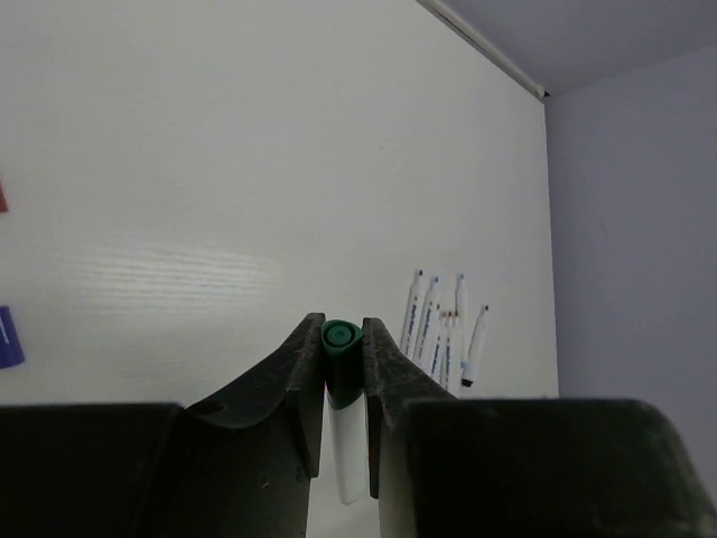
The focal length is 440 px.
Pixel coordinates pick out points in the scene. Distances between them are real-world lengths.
How far is pixel <39, 67> away from pixel <240, 40>?
0.14 m.

How far does pixel <104, 84> lie from the point of view of this shot?
0.26 m.

How far is pixel <375, 124> from where the picture was taken?
0.44 m.

Which of the two, pixel <9, 327> or pixel <240, 40>, is further from the camera?
Pixel <240, 40>.

what depth is pixel <39, 67> at
0.24 m.

Is it more than 0.32 m from the camera to pixel <54, 337>? Answer yes or no.
No.

I want to know how far pixel <123, 136> is from the camera.
0.26 m.

